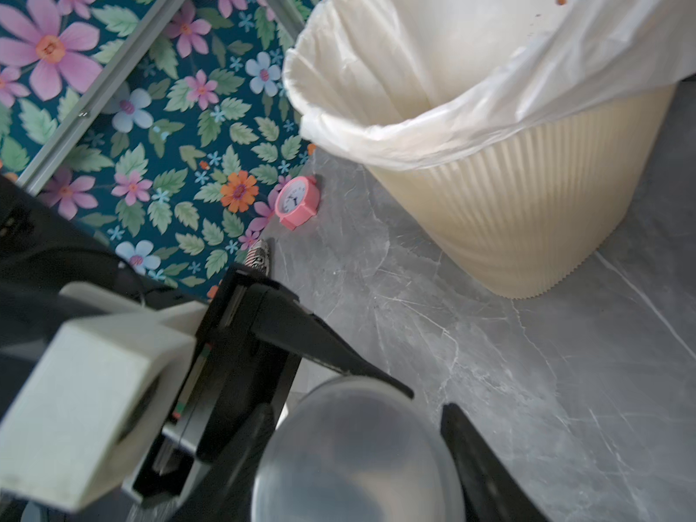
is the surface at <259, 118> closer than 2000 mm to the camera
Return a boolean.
true
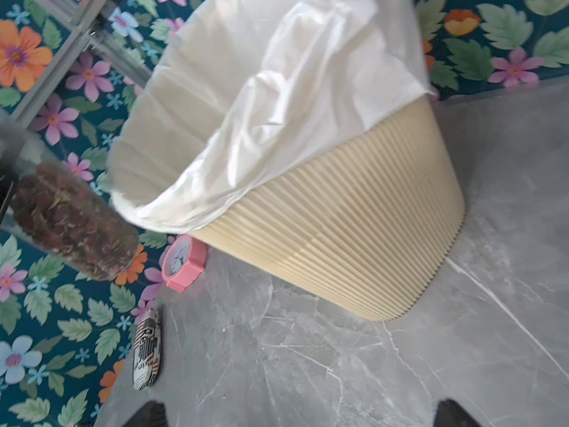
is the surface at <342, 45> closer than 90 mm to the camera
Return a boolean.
false
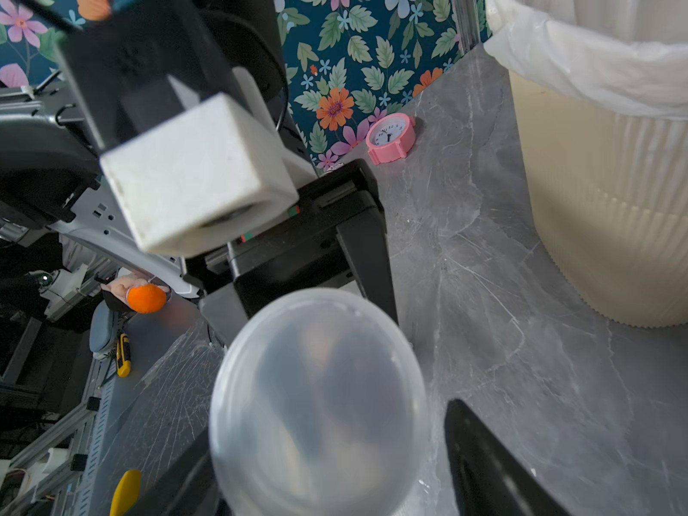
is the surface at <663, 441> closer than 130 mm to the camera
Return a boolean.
false
